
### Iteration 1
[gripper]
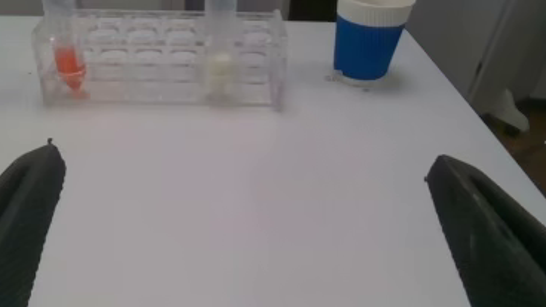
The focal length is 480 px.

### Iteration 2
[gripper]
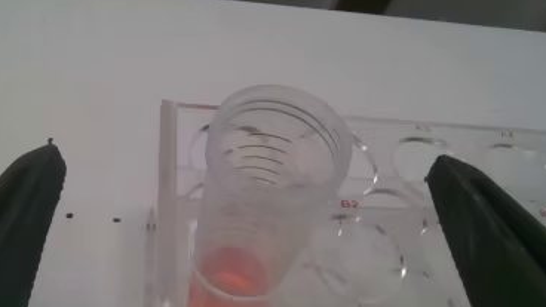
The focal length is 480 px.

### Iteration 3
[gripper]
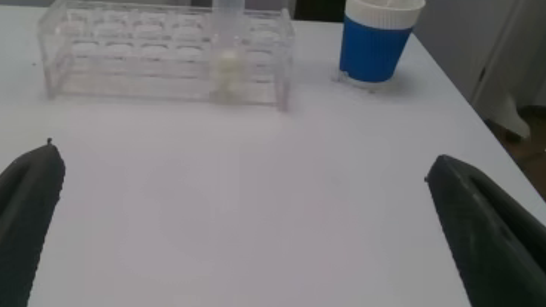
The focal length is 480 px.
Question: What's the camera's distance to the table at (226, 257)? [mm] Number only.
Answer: 320

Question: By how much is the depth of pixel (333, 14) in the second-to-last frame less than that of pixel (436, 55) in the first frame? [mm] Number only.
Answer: 1336

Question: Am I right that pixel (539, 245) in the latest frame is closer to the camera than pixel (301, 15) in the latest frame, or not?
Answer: Yes.

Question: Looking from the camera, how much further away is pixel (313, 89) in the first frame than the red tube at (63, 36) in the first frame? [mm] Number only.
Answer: 79

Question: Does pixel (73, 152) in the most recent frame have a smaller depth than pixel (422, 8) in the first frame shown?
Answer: Yes.

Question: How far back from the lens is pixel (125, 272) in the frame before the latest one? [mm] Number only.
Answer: 190

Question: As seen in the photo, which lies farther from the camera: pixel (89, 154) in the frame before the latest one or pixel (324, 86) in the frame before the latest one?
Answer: pixel (324, 86) in the frame before the latest one

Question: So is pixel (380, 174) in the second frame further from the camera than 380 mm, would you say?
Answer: No.

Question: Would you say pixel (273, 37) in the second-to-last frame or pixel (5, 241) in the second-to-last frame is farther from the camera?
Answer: pixel (273, 37) in the second-to-last frame

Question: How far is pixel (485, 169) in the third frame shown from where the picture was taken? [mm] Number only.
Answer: 443

